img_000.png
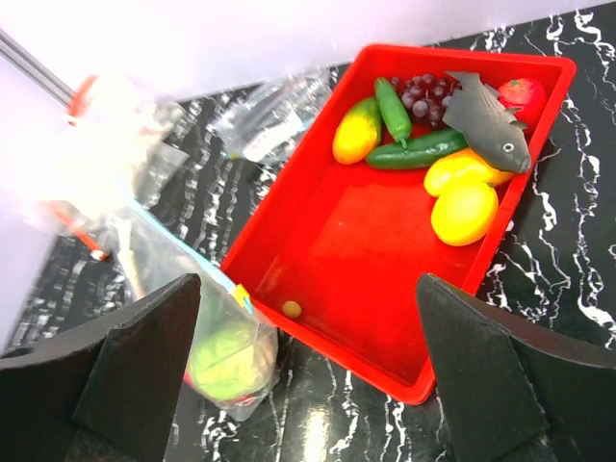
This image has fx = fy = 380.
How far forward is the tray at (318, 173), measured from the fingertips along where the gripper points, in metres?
0.356 metres
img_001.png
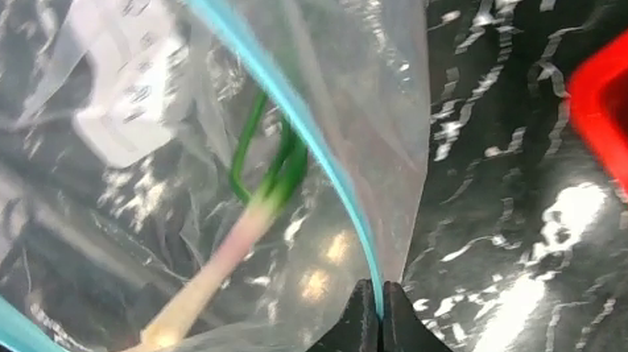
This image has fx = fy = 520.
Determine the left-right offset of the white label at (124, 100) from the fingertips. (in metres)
0.207 metres to the left
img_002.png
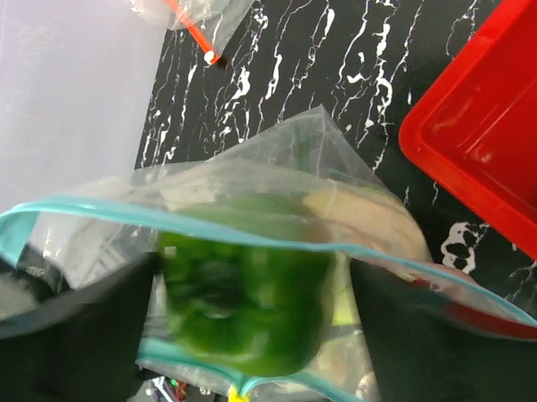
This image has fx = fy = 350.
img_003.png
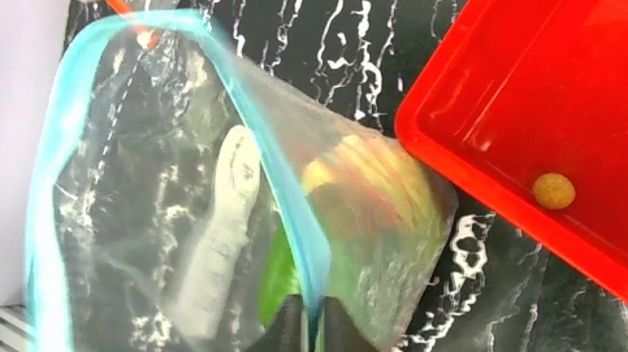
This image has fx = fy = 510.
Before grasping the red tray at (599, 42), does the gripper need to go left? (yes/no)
no
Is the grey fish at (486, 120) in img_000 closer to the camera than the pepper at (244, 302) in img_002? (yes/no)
no
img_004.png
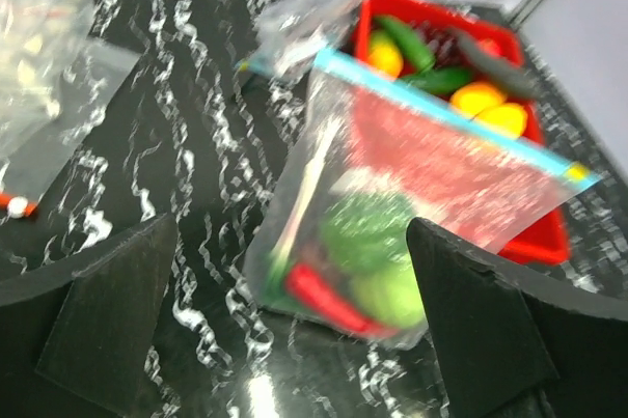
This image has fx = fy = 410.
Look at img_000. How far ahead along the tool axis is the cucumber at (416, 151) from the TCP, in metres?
0.324 metres
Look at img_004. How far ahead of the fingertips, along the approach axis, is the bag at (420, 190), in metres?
0.143 metres
